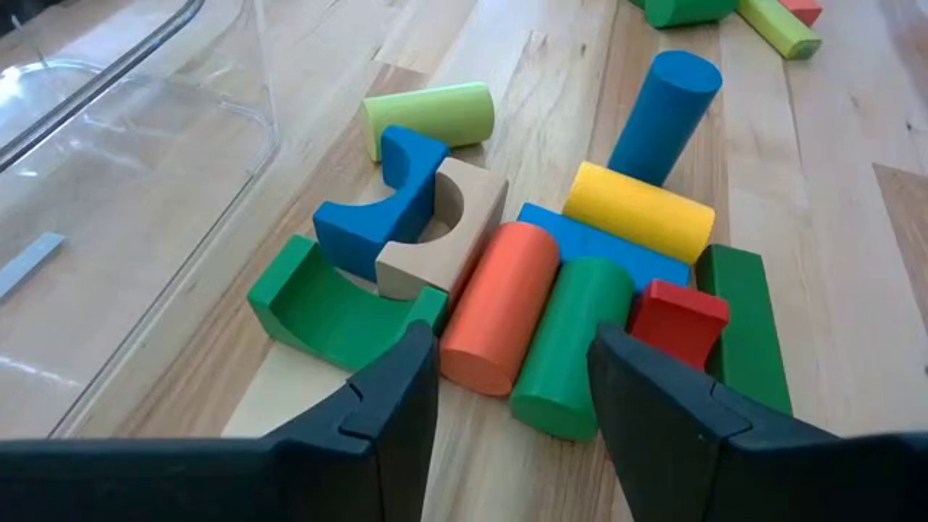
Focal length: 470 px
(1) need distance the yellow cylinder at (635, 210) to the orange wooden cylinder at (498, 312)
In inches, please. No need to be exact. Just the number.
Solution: 3
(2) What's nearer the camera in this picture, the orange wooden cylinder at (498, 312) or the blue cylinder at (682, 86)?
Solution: orange wooden cylinder
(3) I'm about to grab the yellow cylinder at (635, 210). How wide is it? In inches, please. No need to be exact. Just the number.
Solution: 1
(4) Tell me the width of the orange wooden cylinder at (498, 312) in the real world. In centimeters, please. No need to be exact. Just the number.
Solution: 3
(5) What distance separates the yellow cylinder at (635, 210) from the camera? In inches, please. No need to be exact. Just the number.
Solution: 8
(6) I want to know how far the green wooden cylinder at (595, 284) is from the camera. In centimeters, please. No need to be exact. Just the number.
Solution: 17
